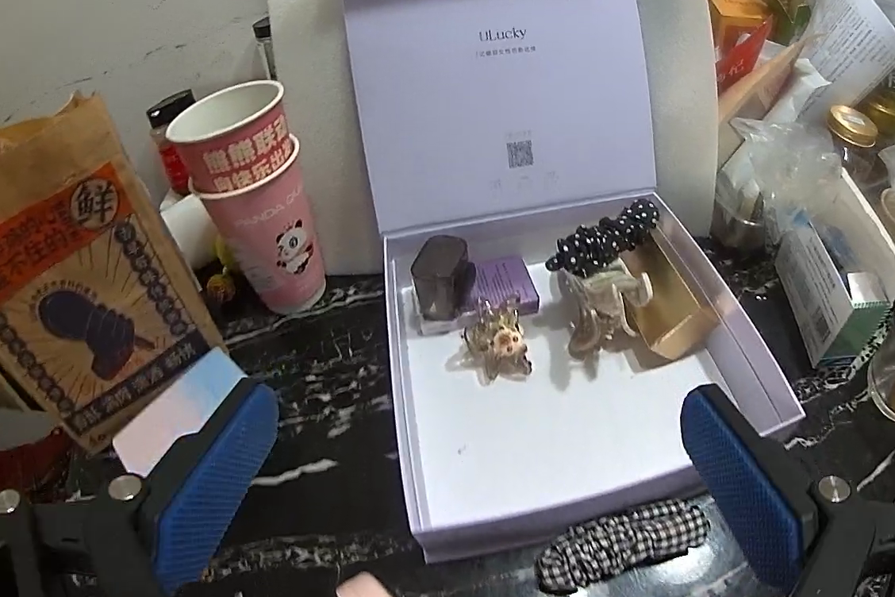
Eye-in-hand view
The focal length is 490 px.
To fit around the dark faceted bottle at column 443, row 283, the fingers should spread 47 mm.
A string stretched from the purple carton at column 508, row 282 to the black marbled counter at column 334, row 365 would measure 148 mm.
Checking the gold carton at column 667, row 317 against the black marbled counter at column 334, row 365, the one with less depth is the gold carton.
